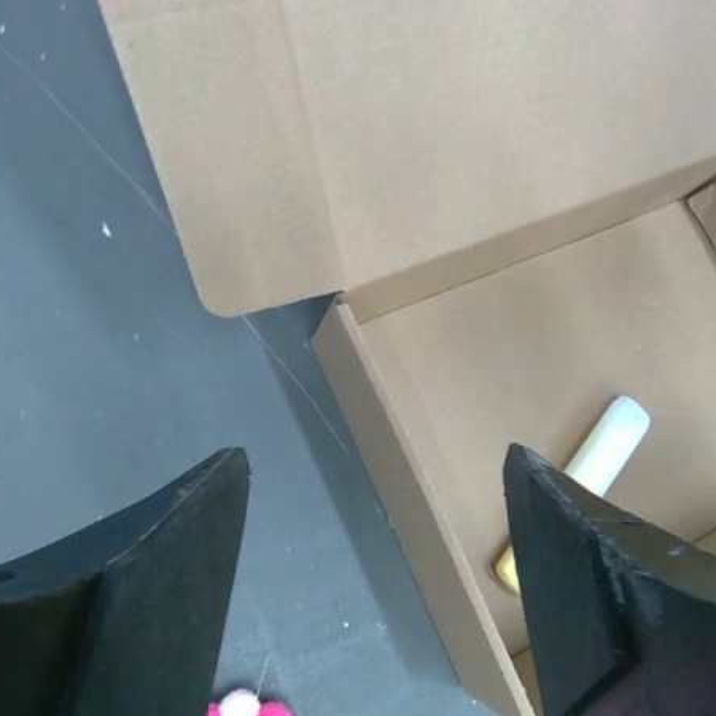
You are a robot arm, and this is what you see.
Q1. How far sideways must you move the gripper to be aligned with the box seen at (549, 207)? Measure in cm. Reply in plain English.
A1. Measured left/right from the fingertips, the box seen at (549, 207) sits 7.4 cm right.

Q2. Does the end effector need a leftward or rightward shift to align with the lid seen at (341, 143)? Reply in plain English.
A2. Measured against the claw, the lid seen at (341, 143) lies left.

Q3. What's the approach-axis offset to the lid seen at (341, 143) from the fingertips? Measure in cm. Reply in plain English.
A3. Along where the gripper points, the separation between its tips and the lid seen at (341, 143) is 12.5 cm.

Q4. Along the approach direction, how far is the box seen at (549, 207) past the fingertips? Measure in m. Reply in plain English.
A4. To be level with the box seen at (549, 207), the gripper must still advance 0.146 m.

